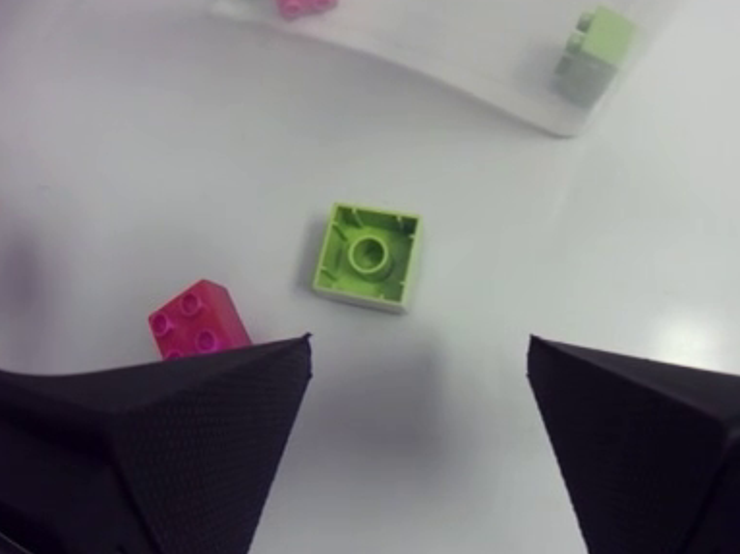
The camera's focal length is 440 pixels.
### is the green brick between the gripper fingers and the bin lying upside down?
yes, its hollow underside faces up

### Work out how far the pink-red brick @ (198, 319) is from the camera's viewpoint. Measure in mm. A rough figure will do. Answer in JSON.
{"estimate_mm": 157}

### distance from camera to the lime-green brick @ (366, 255)? Measure in mm. A rough figure will do. Answer in JSON.
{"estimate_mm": 153}

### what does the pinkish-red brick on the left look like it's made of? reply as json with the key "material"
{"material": "plastic"}

### Between the surface at (733, 302) and the pink-red brick @ (198, 319), how far is it? Measure in mm. A rough figure will do. Answer in JSON.
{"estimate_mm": 215}

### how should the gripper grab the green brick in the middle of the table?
pinch it by two opposite outer walls

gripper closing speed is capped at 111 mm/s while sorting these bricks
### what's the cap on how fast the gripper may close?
111 mm/s

